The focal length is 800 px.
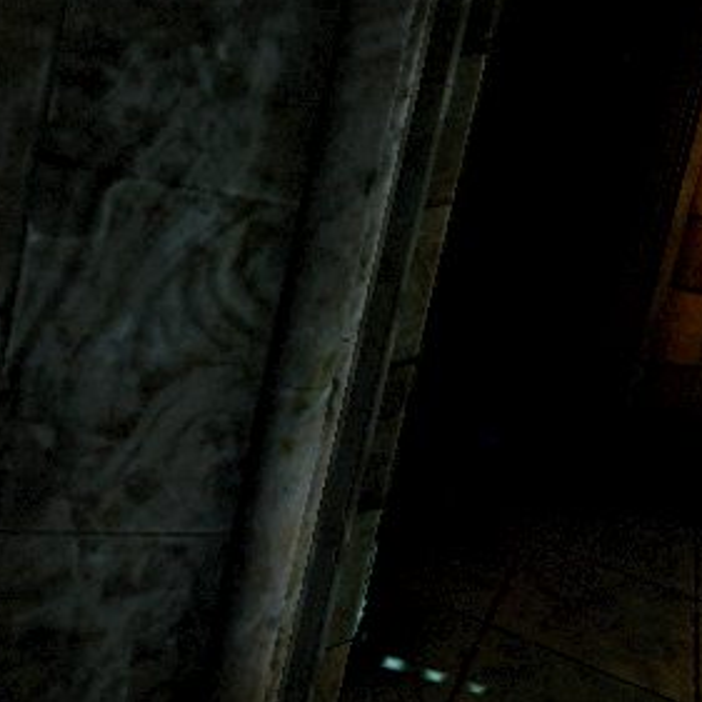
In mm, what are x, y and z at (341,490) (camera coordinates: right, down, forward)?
(-13, 303, 1943)

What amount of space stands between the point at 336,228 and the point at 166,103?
0.19 metres

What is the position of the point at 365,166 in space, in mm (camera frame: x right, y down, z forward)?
(15, -182, 760)

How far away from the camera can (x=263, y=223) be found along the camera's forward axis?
78 cm

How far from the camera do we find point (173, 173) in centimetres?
74

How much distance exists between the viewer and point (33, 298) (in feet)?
2.46

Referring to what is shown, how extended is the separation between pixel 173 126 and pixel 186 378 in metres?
0.24

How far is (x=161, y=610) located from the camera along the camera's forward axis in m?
0.90

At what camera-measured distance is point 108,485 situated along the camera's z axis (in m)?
0.83

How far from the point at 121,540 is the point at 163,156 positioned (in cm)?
38

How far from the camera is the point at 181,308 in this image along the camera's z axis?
79 cm

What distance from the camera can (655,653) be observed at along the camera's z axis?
4.62 m

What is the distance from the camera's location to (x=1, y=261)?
0.73 metres

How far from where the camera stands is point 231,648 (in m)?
0.91

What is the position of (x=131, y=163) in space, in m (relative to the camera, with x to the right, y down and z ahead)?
(-0.20, -0.17, 0.73)
